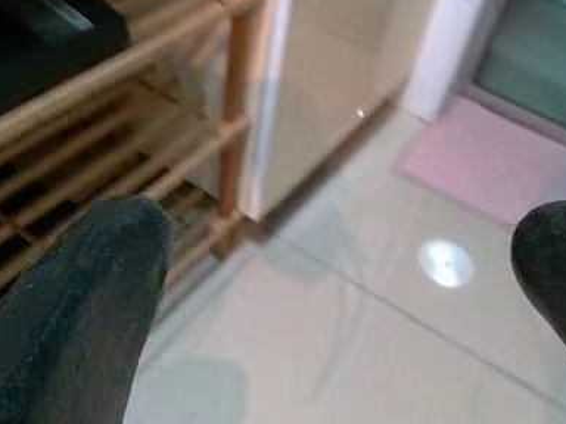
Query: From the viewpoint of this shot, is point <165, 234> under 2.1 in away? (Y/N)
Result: N
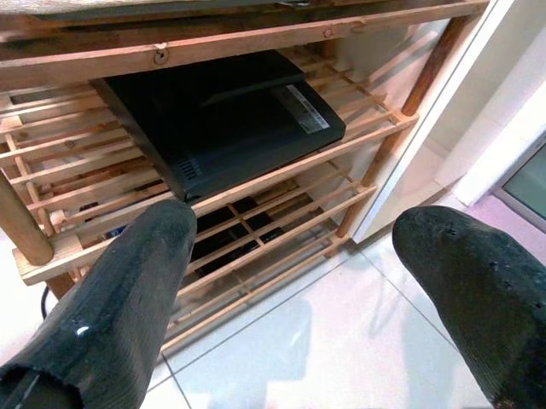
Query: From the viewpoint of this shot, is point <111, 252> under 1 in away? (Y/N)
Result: N
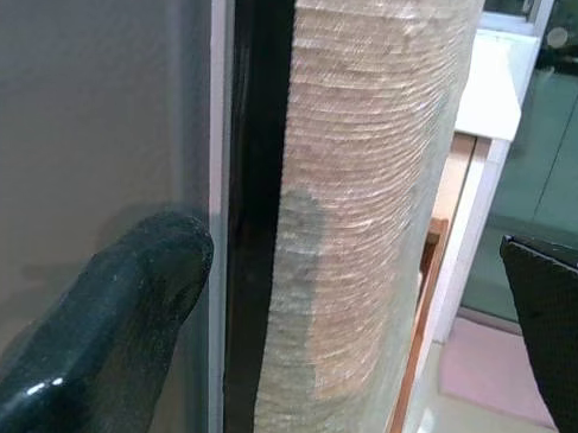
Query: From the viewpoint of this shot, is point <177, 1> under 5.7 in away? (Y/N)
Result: Y
